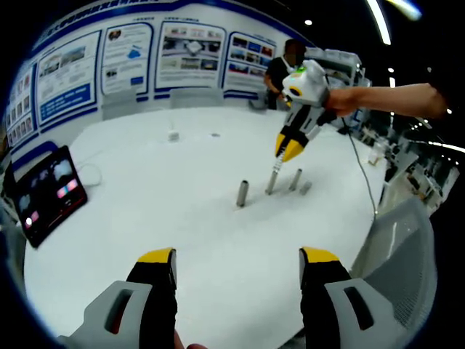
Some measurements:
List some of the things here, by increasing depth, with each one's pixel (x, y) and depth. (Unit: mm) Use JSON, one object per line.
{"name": "metal cylinder", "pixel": [240, 201], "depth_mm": 288}
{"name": "metal cylinder", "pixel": [269, 190], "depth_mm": 333}
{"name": "metal cylinder", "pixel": [293, 187], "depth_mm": 359}
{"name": "gray mesh chair", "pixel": [188, 97], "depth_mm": 968}
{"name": "gray mesh chair", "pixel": [114, 105], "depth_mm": 1229}
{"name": "white information poster", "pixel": [248, 58], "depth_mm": 1949}

